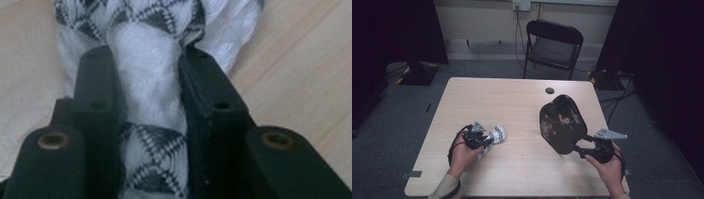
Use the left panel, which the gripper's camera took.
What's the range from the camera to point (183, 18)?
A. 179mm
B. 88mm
B.

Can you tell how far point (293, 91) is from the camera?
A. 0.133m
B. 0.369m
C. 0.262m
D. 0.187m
A.

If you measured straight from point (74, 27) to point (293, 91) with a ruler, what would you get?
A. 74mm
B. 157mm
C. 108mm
A.

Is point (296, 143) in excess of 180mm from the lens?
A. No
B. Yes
A.

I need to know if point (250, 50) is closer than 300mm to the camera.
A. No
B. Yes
B.

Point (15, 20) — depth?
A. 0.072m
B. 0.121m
B.

